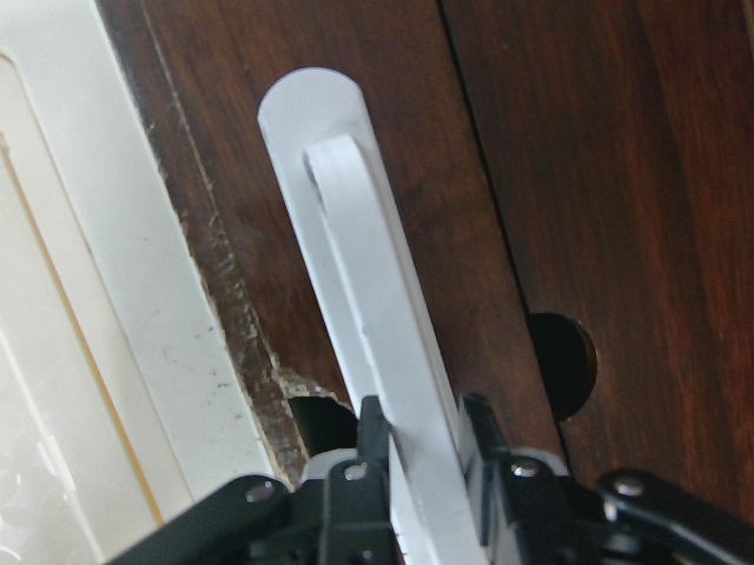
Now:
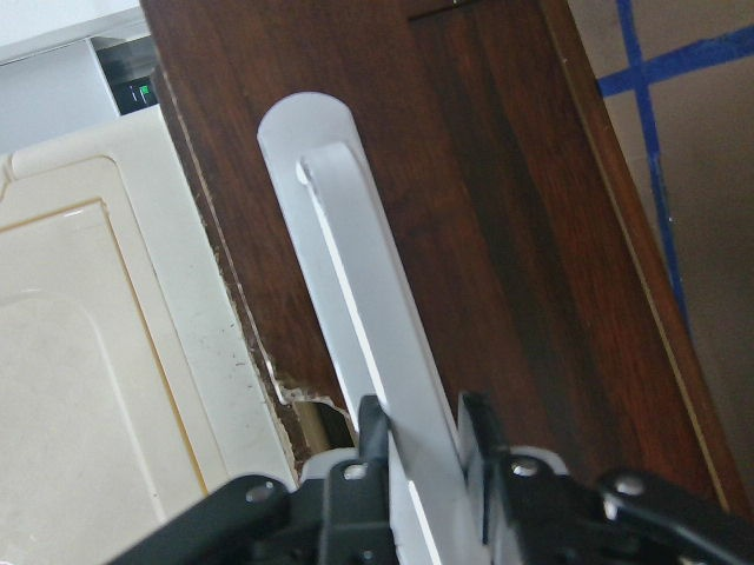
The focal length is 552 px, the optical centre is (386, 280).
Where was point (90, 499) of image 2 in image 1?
out of view
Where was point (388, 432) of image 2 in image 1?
moved
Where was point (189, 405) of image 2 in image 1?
[148, 441]
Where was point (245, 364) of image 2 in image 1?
[230, 383]
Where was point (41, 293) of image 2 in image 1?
out of view
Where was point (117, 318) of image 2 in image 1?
[32, 315]
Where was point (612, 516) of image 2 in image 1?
on the gripper
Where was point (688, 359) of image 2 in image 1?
out of view
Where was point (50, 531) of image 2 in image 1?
out of view
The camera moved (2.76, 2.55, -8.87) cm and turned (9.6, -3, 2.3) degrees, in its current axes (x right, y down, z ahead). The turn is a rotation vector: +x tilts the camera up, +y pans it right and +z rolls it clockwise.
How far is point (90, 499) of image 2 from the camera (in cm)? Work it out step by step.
In image 1: out of view, so can't triangulate
Depth by eye ~ 25.3 cm
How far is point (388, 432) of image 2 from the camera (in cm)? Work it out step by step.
In image 1: it moved, so can't triangulate
Depth by eye ~ 13.6 cm
